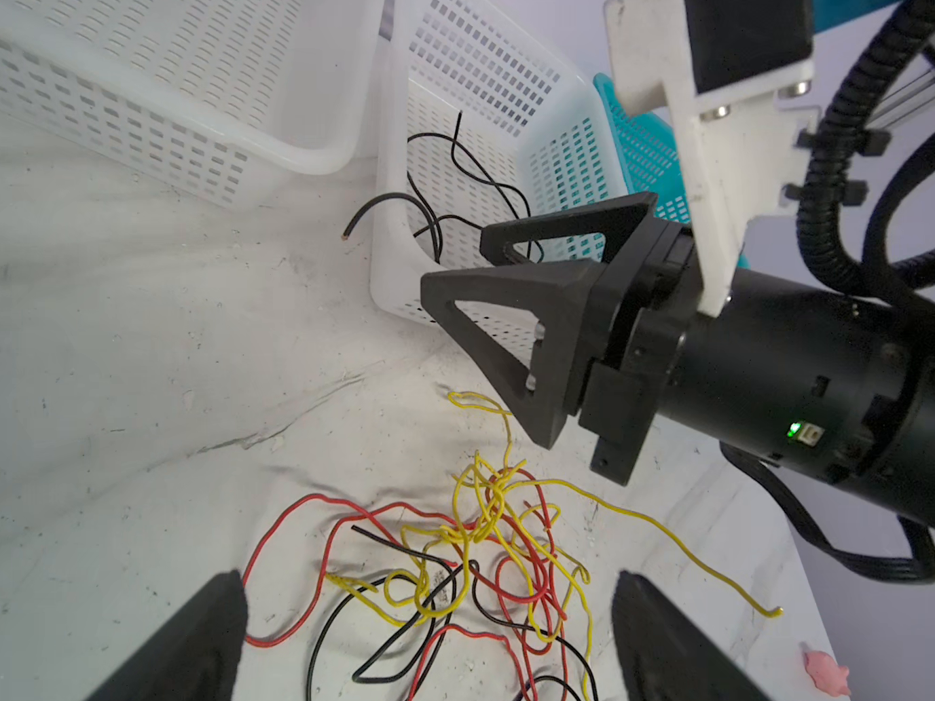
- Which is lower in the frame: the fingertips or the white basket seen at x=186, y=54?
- The fingertips.
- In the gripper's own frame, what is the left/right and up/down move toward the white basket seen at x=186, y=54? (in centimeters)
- Left: 18.1 centimeters, up: 11.4 centimeters.
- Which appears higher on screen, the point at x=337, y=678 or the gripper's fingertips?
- The gripper's fingertips.
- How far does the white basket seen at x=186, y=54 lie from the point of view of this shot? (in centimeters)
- Approximately 34.3 centimeters.
